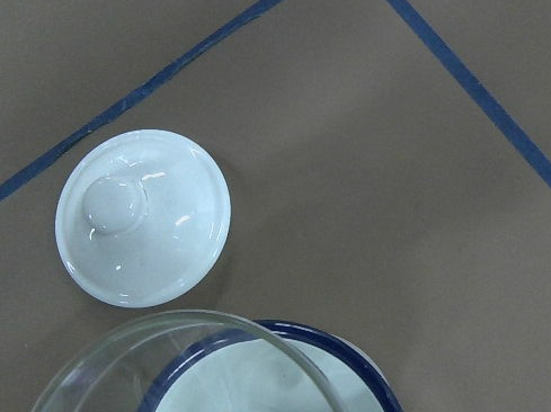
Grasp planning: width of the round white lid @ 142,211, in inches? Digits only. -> 4.1
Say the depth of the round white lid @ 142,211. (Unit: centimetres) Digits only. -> 30.2
